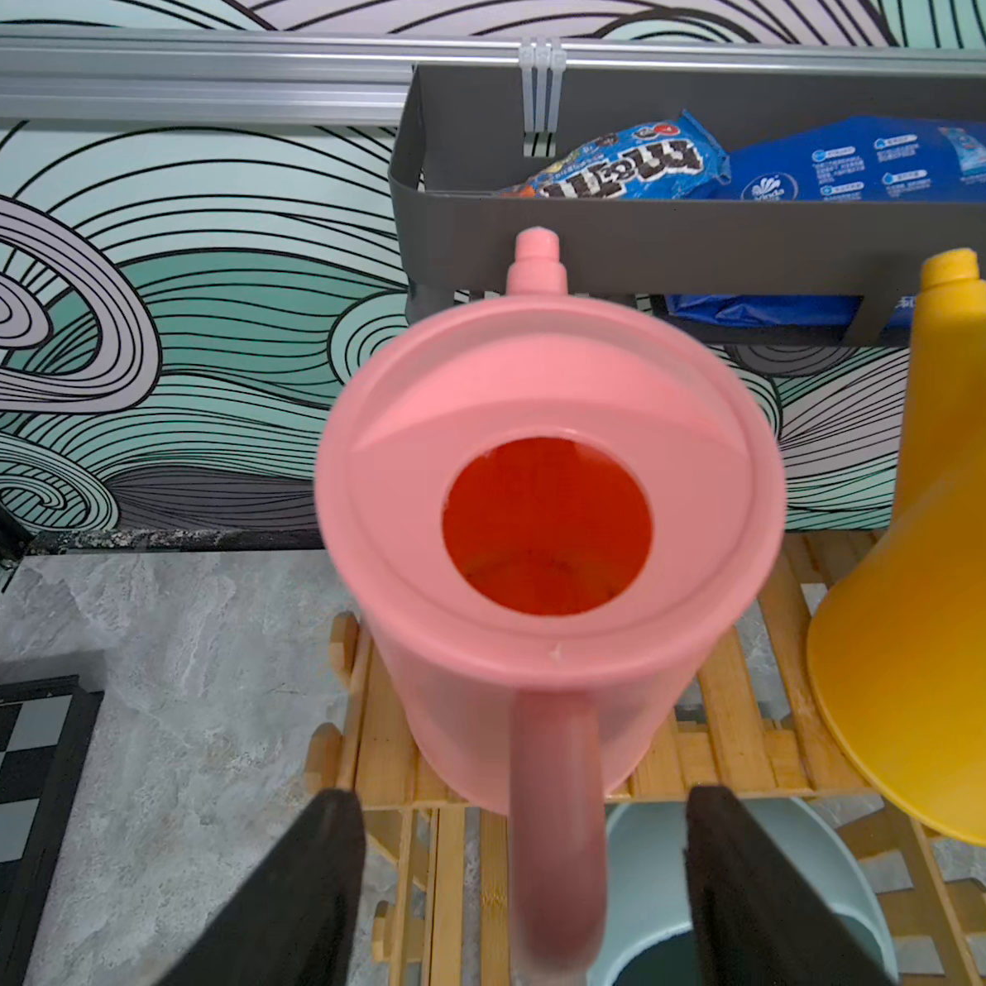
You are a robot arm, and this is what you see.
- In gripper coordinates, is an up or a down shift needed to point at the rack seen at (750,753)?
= down
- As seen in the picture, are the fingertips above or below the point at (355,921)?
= above
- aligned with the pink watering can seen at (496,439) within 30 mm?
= no
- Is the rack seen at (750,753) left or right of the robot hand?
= right
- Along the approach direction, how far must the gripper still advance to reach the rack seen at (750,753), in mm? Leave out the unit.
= 77
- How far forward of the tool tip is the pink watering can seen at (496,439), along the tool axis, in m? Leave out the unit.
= 0.046
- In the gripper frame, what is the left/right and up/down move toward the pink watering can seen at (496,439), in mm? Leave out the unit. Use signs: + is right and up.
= [-6, 46]
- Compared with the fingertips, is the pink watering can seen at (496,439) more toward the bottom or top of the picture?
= top
